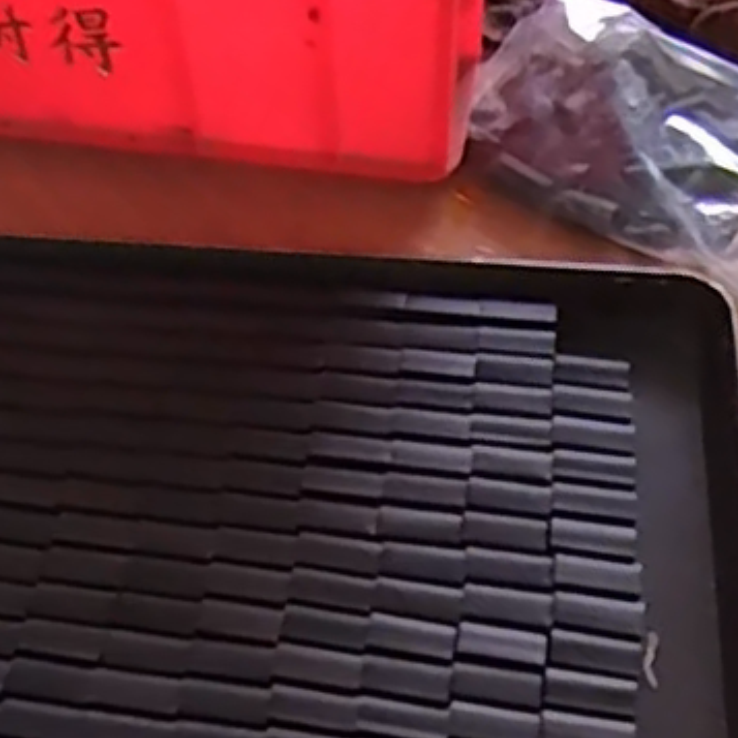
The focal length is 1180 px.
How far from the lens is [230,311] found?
1.672 ft

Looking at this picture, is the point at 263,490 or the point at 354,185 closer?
the point at 263,490

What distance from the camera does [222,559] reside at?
45.0 cm

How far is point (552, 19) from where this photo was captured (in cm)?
59.1

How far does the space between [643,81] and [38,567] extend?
35.5 centimetres

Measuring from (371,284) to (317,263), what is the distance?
26 mm

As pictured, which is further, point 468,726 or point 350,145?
point 350,145

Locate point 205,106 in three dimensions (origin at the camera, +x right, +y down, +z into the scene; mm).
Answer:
(-80, -128, 569)

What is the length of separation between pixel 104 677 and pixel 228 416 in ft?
0.380

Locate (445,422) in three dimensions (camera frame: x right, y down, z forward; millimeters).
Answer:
(30, 22, 483)

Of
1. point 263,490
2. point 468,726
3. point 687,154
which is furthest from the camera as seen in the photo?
point 687,154

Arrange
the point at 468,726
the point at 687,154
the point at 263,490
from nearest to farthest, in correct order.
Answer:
the point at 468,726 → the point at 263,490 → the point at 687,154

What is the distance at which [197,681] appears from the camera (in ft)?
1.403

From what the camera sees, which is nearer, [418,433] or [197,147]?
[418,433]

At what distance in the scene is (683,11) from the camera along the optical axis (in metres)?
0.620

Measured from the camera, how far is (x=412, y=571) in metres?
0.447

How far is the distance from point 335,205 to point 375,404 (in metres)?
0.133

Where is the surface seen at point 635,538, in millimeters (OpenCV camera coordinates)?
(99, 63, 453)

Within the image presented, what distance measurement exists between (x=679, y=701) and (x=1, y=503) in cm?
26.6

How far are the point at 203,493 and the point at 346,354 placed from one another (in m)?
0.086

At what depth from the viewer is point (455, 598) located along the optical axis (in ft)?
1.443

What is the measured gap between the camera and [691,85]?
57.9 centimetres

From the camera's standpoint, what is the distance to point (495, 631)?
43.4 centimetres
